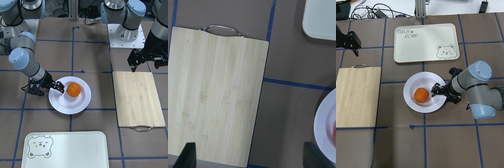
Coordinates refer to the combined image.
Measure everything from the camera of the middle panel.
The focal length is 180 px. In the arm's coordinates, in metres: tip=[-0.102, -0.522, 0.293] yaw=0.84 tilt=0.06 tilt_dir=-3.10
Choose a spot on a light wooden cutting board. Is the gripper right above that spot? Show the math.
Light wooden cutting board: pixel (214, 94)
Where the gripper would land: (244, 97)
Error right in the picture ~ -0.077 m
Error up in the picture ~ 0.008 m
Picture right, in the arm's axes = (cos(yaw), sin(yaw)) = (cos(0.84), sin(0.84)) = (0.667, 0.745)
Picture up, in the arm's axes = (-sin(yaw), cos(yaw)) = (-0.745, 0.667)
Move = error right * picture right + error up * picture up = -0.077 * (0.667, 0.745) + 0.008 * (-0.745, 0.667) = (-0.057, -0.052) m
Goal = tip + move = (-0.102, -0.522) + (-0.057, -0.052) = (-0.159, -0.574) m
Length of the move = sqrt((-0.057)**2 + (-0.052)**2) = 0.077 m
Lined up (within 0.02 m)? 0.077 >= 0.02, so no
